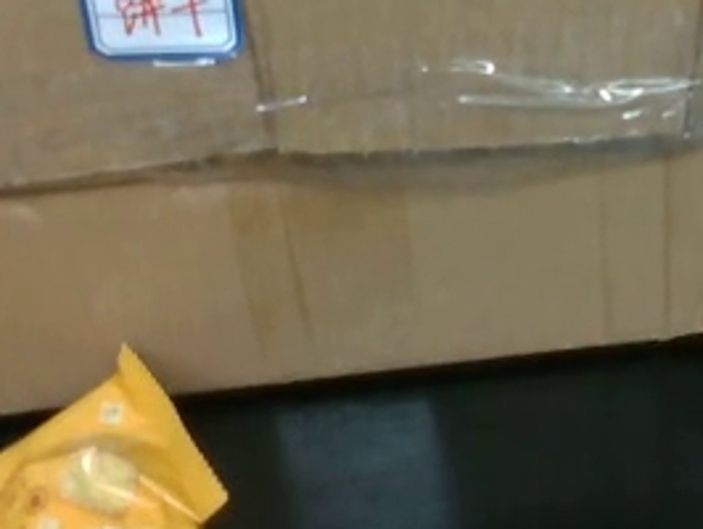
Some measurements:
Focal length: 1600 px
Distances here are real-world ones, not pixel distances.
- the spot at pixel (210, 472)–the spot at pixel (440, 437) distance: 0.077m
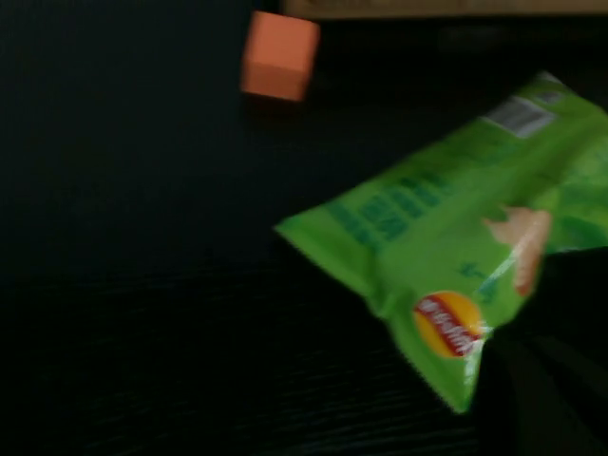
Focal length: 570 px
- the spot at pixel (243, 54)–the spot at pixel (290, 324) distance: 0.182m
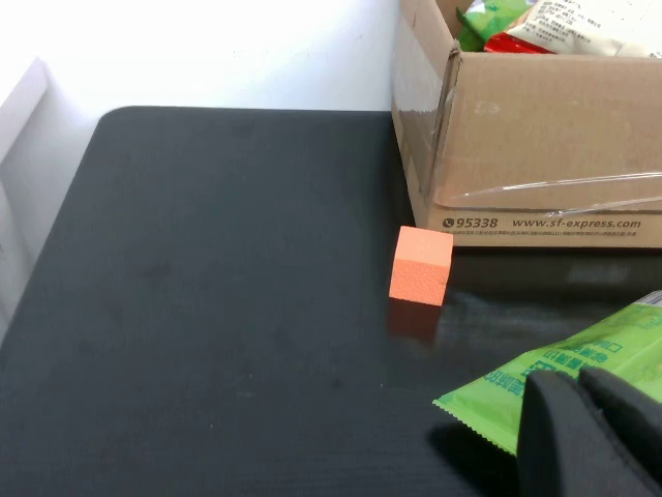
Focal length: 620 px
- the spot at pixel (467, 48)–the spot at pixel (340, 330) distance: 0.283m
